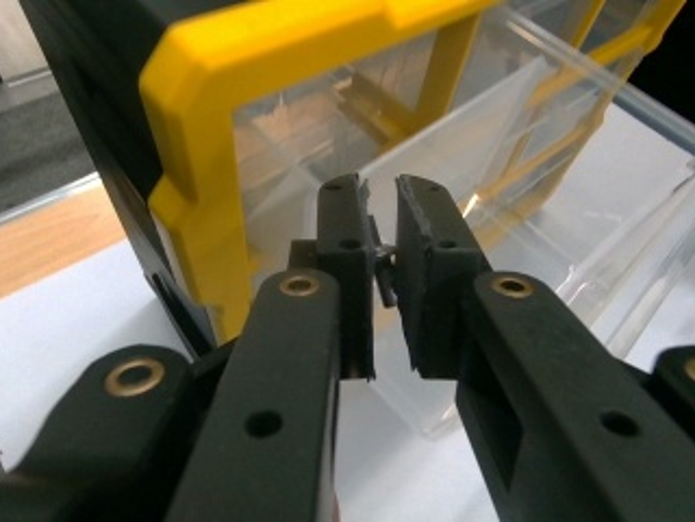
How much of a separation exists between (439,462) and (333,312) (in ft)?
1.108

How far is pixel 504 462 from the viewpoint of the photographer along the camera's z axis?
0.235 ft

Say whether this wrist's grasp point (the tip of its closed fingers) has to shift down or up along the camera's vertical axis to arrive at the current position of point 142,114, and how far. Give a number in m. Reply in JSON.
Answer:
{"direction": "up", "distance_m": 0.038}

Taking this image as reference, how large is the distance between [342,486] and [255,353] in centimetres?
32.5

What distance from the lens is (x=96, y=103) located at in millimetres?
169

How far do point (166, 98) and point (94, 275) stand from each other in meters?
0.370

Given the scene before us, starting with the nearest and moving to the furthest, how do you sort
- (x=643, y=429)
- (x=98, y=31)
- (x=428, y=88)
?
(x=643, y=429) < (x=98, y=31) < (x=428, y=88)

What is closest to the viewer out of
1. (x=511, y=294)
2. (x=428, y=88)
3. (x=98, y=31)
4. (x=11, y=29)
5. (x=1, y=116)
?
(x=511, y=294)

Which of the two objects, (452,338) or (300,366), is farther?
(452,338)

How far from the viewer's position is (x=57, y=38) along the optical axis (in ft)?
0.552

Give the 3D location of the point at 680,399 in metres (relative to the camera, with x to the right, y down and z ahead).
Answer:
(0.043, 0.018, 0.060)

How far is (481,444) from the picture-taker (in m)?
0.079

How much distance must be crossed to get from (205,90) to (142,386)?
3.03 inches

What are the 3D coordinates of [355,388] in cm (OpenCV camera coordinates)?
(0.7, 10.6, 39.5)

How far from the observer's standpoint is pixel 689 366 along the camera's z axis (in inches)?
2.52

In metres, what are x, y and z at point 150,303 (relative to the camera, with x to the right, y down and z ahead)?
(-0.174, 0.038, 0.418)

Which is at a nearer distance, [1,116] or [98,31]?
[98,31]

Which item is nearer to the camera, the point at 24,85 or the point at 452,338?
the point at 452,338

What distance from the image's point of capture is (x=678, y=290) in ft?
1.616

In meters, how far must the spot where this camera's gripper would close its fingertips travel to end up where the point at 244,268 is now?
0.093

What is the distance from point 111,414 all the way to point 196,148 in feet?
0.275

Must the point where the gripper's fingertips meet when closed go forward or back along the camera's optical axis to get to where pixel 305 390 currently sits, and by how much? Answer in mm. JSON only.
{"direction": "back", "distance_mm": 49}

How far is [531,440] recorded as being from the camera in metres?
0.060

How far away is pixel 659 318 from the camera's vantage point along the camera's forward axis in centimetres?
46.9

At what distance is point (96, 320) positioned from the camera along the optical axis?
404 millimetres

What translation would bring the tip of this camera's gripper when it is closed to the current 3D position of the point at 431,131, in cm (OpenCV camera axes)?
(2.1, -3.6, 4.2)
